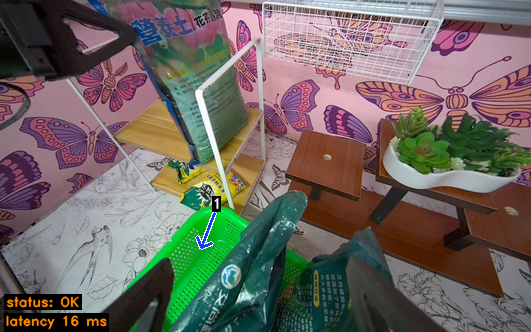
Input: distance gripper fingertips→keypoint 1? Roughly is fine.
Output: approximately 0.40 m
